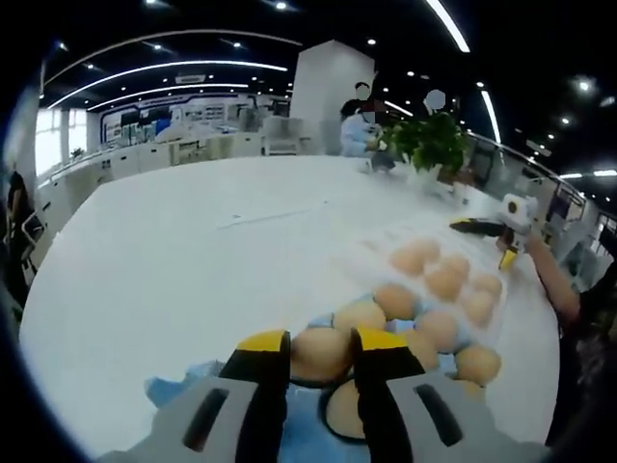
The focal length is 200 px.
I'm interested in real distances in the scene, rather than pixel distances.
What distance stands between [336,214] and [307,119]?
10.702 feet

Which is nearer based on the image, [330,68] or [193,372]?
[193,372]

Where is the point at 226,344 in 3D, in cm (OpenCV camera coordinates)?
(-7.6, 9.1, 14.2)

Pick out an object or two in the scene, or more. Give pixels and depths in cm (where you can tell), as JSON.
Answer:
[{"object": "blue tray", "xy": [184, 385]}, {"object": "large round white table", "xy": [163, 241], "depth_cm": 24.7}, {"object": "white egg tray", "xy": [371, 249], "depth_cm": 24.9}, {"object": "potted plant", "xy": [428, 143], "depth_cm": 57.9}, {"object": "brown egg", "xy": [320, 355], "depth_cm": 9.4}]

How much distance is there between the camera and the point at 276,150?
2.523m

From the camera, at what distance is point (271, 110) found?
4731 mm

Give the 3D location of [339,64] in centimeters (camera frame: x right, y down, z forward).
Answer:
(38.1, -279.5, 243.9)

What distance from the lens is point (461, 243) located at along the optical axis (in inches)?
12.03

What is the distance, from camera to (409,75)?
2922 millimetres

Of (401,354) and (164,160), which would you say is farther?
(164,160)

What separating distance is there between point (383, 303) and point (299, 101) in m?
3.831

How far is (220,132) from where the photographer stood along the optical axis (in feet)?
7.975

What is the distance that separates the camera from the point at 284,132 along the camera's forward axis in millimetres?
2607

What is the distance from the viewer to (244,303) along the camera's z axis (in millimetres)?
185

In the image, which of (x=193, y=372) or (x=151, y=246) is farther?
(x=151, y=246)

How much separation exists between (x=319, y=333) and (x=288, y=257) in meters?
0.162

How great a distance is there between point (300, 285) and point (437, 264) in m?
0.174

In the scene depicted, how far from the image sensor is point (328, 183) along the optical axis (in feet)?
1.956
